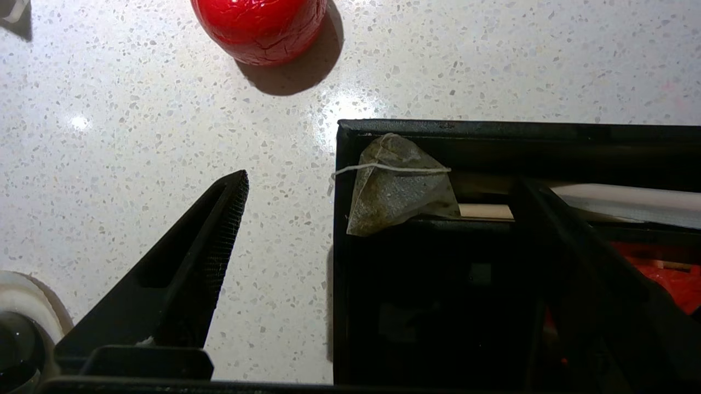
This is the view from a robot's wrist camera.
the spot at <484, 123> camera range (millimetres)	127
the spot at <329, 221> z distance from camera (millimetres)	226
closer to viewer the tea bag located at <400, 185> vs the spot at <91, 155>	tea bag located at <400, 185>
